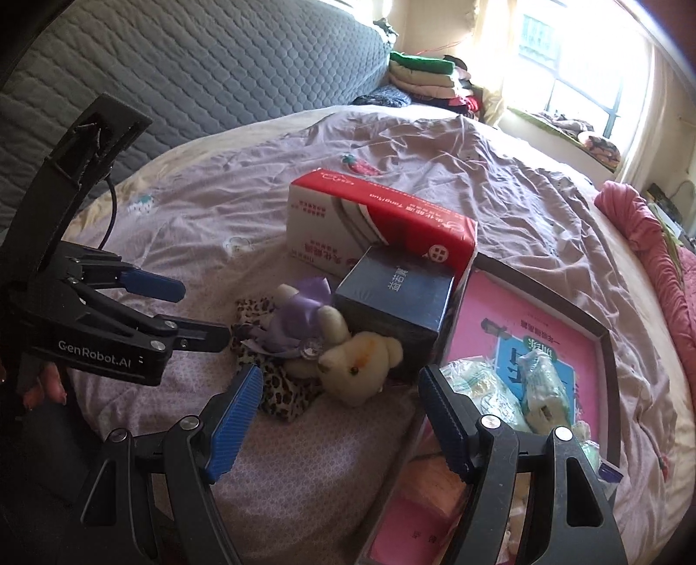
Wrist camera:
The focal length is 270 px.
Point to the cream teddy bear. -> (348, 360)
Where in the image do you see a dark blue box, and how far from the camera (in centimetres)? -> (396, 304), 17.5 centimetres
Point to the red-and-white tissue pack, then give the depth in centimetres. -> (370, 226), 22.3 centimetres
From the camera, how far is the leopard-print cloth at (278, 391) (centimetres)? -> 17.4 centimetres
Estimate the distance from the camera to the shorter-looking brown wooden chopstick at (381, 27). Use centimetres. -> not in the image
